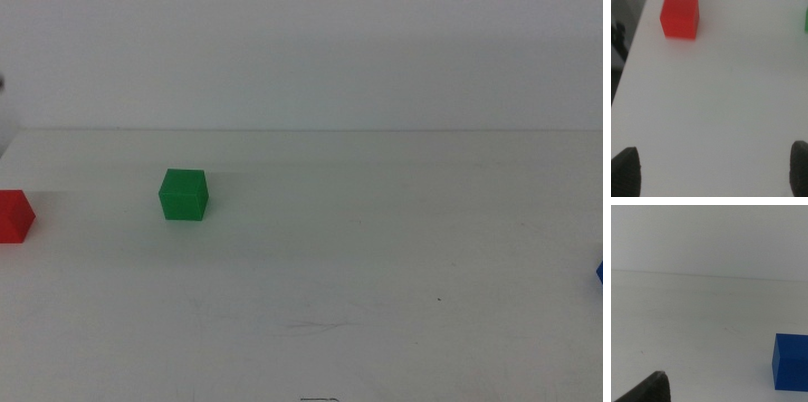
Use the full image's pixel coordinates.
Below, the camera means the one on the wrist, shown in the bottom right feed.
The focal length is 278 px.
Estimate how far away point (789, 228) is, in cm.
60.1
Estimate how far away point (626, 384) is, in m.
0.34
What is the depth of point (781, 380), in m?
0.33
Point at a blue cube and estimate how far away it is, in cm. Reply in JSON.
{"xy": [796, 361], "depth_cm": 31.7}
